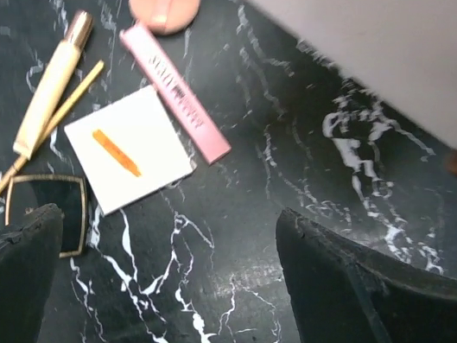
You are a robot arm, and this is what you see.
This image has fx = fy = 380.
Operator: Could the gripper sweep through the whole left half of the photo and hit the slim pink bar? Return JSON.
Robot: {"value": "yes"}
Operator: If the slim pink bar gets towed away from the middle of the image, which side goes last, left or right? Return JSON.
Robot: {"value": "right"}
